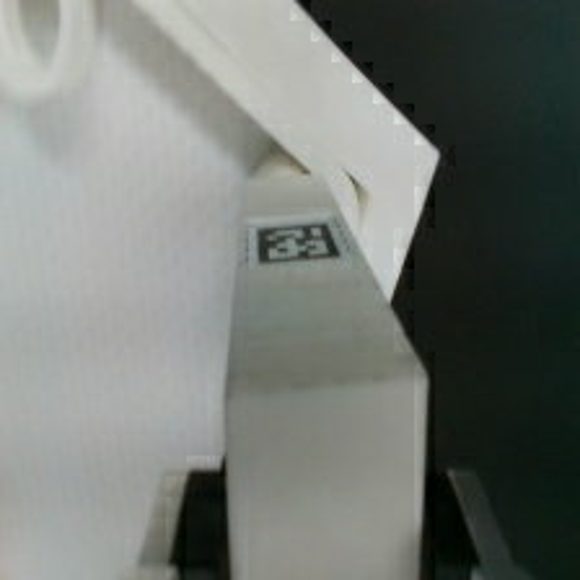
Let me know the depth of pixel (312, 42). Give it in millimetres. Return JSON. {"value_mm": 154}
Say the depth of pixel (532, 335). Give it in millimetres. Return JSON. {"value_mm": 211}
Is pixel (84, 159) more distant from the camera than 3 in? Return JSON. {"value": true}
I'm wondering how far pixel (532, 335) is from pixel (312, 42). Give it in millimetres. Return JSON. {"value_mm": 145}
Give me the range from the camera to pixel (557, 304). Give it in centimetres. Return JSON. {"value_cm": 21.0}
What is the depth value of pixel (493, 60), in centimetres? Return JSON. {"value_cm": 18.7}
